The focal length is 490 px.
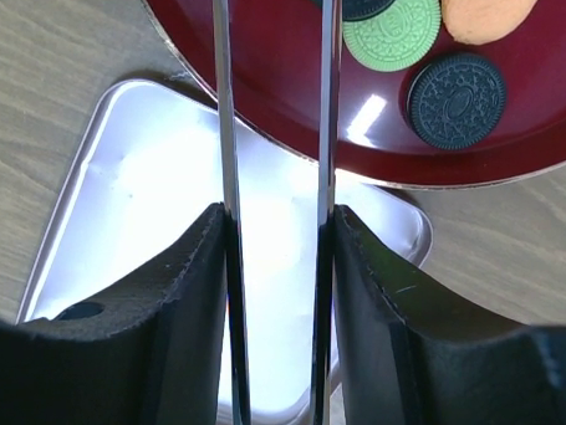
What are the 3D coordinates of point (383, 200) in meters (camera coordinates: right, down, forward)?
(0.052, -0.006, 0.252)

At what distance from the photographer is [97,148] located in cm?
23.6

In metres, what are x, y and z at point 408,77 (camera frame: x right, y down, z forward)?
(0.059, -0.064, 0.229)

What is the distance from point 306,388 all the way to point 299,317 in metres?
0.049

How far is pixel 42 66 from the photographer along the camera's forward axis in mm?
224

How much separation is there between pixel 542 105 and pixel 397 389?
217mm

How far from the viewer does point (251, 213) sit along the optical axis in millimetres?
252

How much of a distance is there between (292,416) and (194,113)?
0.624 ft

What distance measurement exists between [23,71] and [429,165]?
0.199m

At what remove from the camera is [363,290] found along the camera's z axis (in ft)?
0.316

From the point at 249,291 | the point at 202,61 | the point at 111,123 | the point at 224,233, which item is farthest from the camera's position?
the point at 249,291

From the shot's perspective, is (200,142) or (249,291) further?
(249,291)

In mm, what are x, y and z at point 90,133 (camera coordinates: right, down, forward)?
(-93, -38, 233)

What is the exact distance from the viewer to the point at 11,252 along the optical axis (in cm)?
25.4

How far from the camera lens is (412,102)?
0.224 metres

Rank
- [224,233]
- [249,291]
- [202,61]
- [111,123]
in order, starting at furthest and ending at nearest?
1. [249,291]
2. [111,123]
3. [202,61]
4. [224,233]

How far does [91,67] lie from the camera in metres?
0.225

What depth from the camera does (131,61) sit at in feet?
0.738

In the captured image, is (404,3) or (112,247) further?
(112,247)

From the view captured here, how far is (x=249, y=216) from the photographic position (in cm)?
25.3

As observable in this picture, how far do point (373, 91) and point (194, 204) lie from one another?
10.5 cm

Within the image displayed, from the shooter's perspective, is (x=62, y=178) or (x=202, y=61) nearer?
(x=202, y=61)

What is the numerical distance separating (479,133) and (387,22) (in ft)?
0.223
